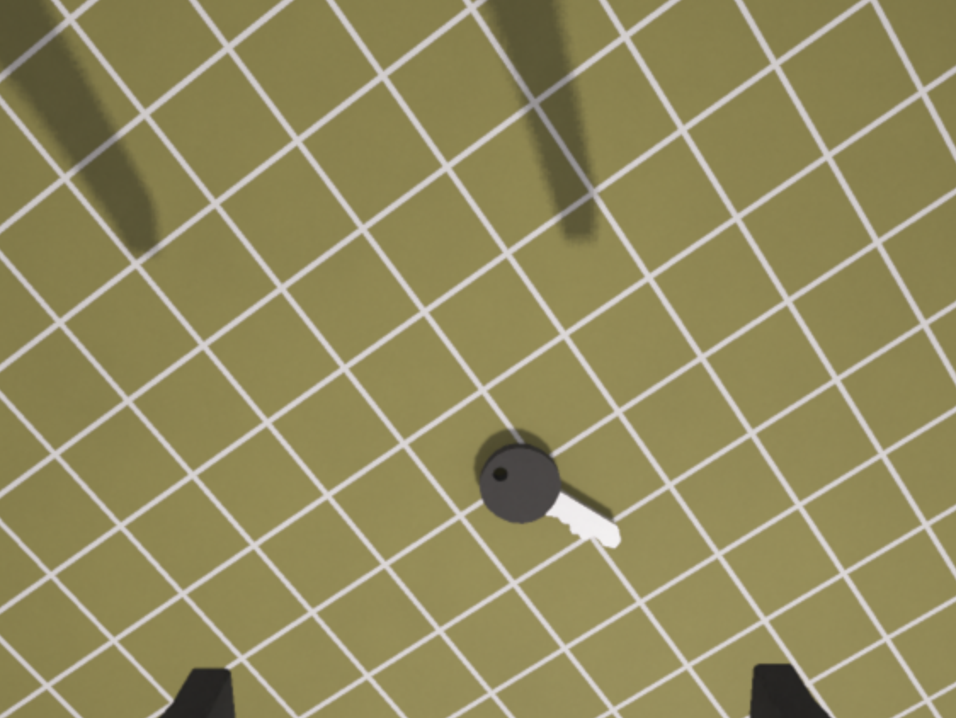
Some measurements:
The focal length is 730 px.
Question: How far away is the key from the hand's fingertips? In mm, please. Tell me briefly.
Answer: 66mm from the fingertips.

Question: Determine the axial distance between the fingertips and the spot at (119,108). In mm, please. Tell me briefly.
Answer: 64mm along the approach axis.

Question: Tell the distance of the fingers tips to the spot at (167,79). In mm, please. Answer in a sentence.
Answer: It's 149mm.

